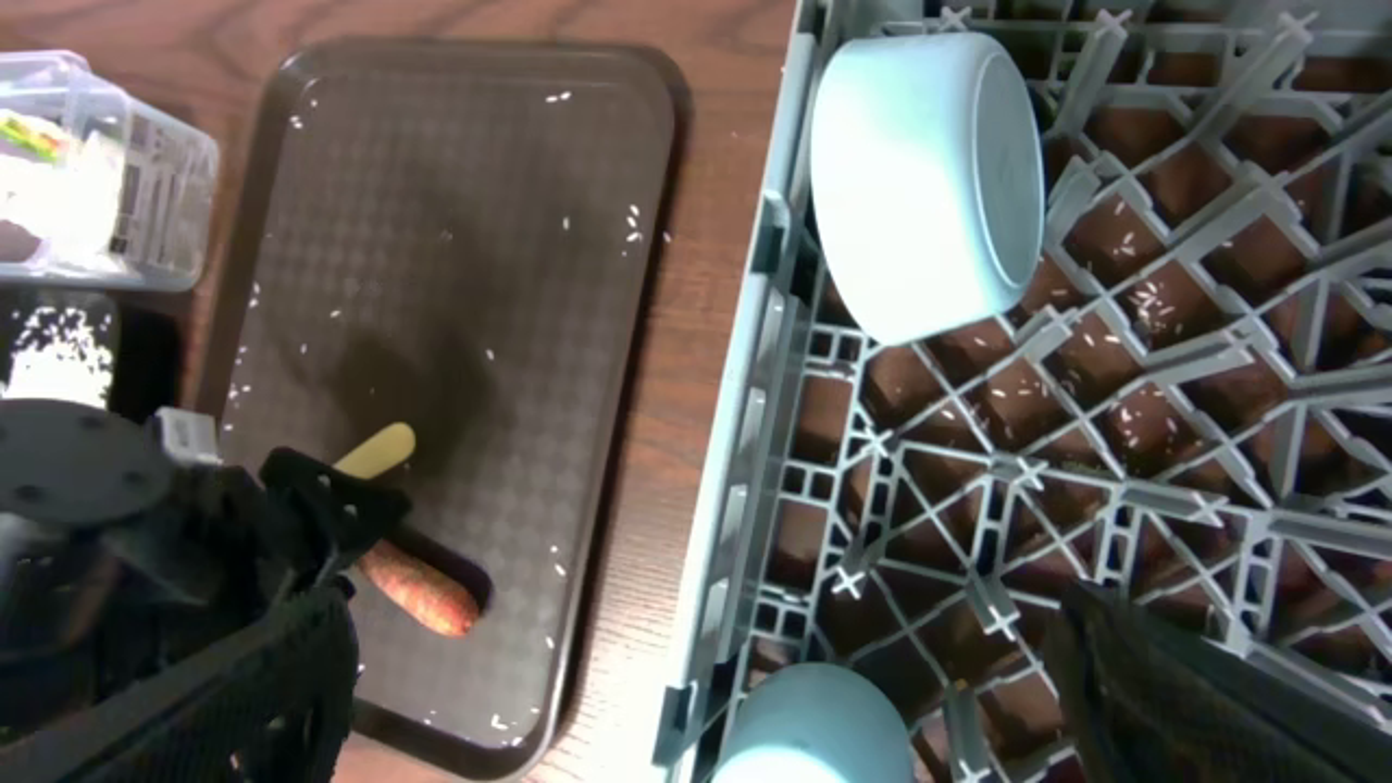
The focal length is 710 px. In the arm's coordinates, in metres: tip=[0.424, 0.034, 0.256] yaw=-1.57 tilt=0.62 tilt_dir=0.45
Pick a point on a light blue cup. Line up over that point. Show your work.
Light blue cup: at (818, 731)
Going straight down, the gripper lands at: (848, 523)
Offset right in the picture ~ -0.002 m
Offset up in the picture ~ -0.063 m
Picture right, in the arm's axes = (cos(yaw), sin(yaw)) = (cos(-1.57), sin(-1.57)) = (0.001, -1.000)
Picture up, in the arm's axes = (-sin(yaw), cos(yaw)) = (1.000, 0.001)
Move = offset right * picture right + offset up * picture up = -0.002 * (0.001, -1.000) + (-0.063) * (1.000, 0.001) = (-0.063, 0.002) m
Target = tip + move = (0.424, 0.034) + (-0.063, 0.002) = (0.361, 0.036) m
Length of the move = sqrt((-0.063)**2 + 0.002**2) = 0.063 m
Lined up before the move (within 0.02 m)? 0.063 >= 0.02, so no
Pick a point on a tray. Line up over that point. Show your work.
Tray: at (446, 216)
Going straight down, the gripper lands at: (848, 523)
Offset right in the picture ~ -0.235 m
Offset up in the picture ~ 0.176 m
Picture right, in the arm's axes = (cos(yaw), sin(yaw)) = (cos(-1.57), sin(-1.57)) = (0.001, -1.000)
Picture up, in the arm's axes = (-sin(yaw), cos(yaw)) = (1.000, 0.001)
Move = offset right * picture right + offset up * picture up = -0.235 * (0.001, -1.000) + 0.176 * (1.000, 0.001) = (0.176, 0.235) m
Target = tip + move = (0.424, 0.034) + (0.176, 0.235) = (0.600, 0.269) m
Length of the move = sqrt(0.176**2 + 0.235**2) = 0.294 m
Lined up before the move (within 0.02 m)? 0.294 >= 0.02, so no
